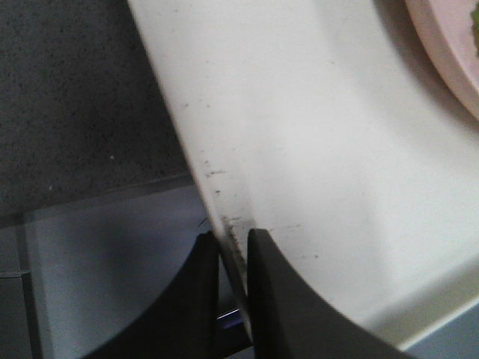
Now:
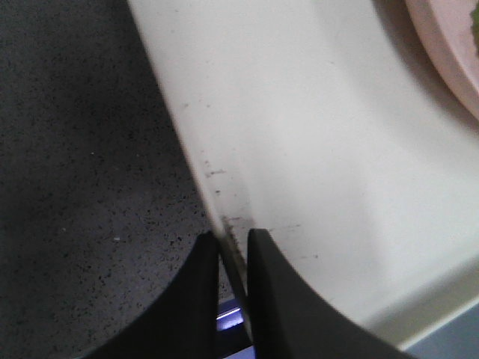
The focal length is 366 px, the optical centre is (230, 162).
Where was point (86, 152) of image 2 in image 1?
[99, 94]
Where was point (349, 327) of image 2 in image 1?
on the gripper
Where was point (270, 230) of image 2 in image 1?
moved
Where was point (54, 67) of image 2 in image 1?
[72, 15]
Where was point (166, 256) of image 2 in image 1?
[171, 194]
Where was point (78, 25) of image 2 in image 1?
out of view
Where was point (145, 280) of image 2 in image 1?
[151, 214]
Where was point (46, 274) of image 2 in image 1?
[58, 201]
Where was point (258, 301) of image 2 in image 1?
on the gripper
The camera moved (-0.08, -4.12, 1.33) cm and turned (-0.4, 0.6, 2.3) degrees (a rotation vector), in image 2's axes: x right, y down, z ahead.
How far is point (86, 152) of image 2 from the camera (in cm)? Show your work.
Match in image 1: (99, 94)
Lens distortion: small
Without the rotation = (99, 94) rotated by (0.4, -0.6, -2.3) degrees = (92, 97)
Parallax in y = 97 - 152 = -55 px
Pixels from centre = 97 - 162 = -65 px
Depth = (focal length * move down - pixels from centre * move ahead) / parallax = (366 * (-4.12) - (-65) * 1.33) / (-55) = (-1507.92 - (-86.45)) / (-55) = -1421.47 / (-55) = 25.8 cm
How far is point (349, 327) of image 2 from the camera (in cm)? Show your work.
Match in image 1: it moves with the camera, so can't triangulate
Depth ~ 6.7 cm
